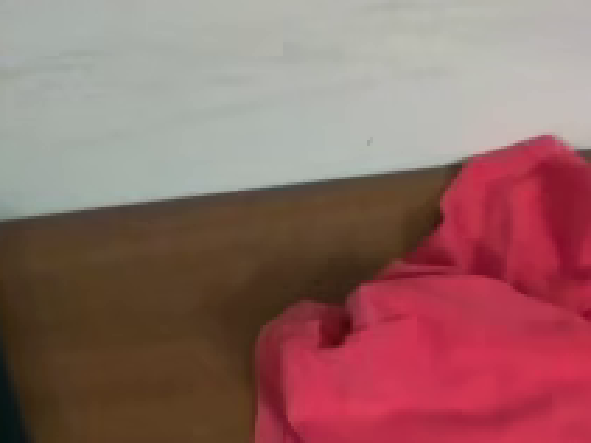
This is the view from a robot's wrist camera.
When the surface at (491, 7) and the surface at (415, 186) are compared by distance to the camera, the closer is the surface at (491, 7).
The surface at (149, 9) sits 0.384 metres from the camera.
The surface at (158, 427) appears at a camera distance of 0.466 metres.
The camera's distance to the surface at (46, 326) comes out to 0.490 metres.
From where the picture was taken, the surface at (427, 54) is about 0.441 metres away.
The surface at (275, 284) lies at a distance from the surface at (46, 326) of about 0.127 metres.
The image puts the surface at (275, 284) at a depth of 0.504 metres.
